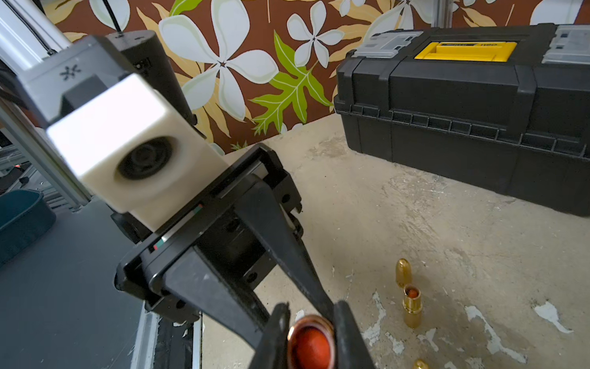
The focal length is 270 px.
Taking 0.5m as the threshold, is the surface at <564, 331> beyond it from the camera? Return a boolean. False
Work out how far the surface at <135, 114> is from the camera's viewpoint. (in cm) About 8.1cm from the camera.
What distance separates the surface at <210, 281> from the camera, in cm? The camera is 12.8cm from the surface at <210, 281>.
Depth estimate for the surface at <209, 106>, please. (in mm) It's 654mm away.
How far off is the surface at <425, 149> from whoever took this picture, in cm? 43.5cm or so.
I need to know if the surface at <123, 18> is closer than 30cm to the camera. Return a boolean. False
